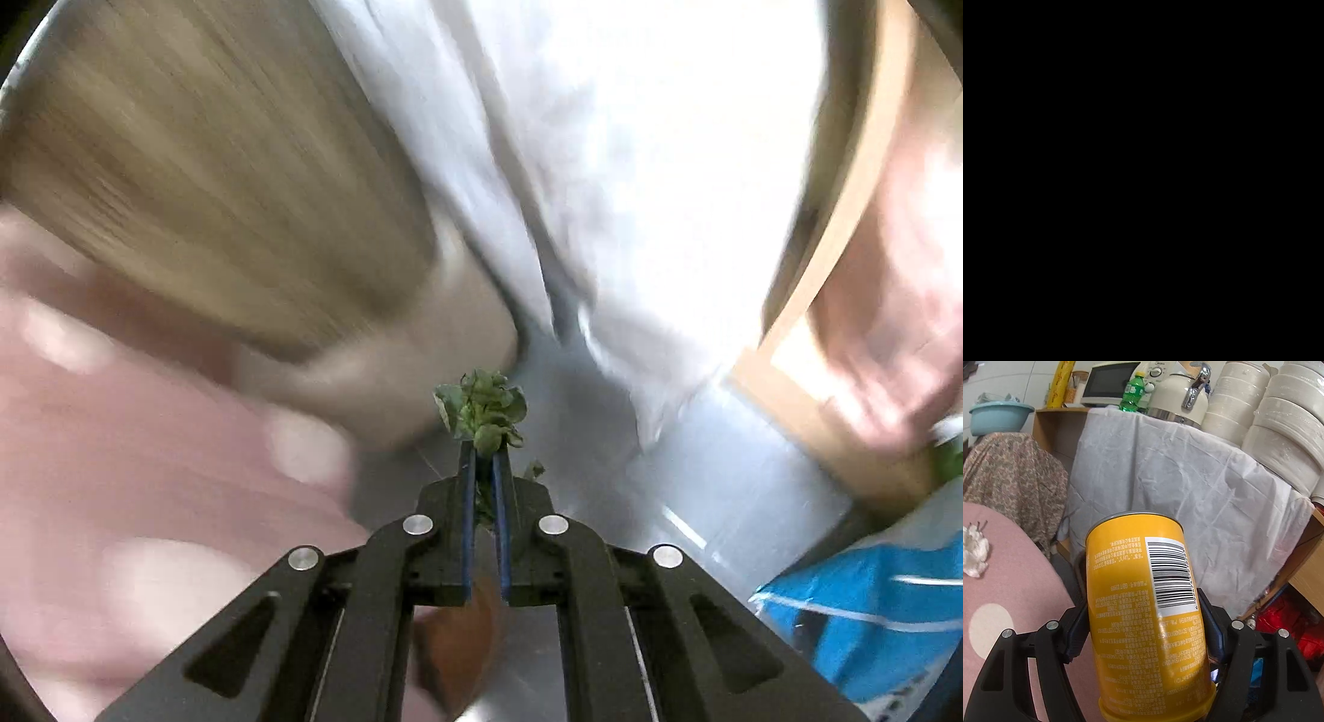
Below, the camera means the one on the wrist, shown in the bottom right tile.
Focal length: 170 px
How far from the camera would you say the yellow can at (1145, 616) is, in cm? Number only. 7
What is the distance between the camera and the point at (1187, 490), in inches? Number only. 14
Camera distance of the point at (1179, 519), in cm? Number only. 39
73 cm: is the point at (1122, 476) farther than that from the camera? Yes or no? No.
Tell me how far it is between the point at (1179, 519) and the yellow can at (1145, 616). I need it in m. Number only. 0.34
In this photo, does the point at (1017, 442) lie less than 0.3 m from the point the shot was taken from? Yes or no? No.
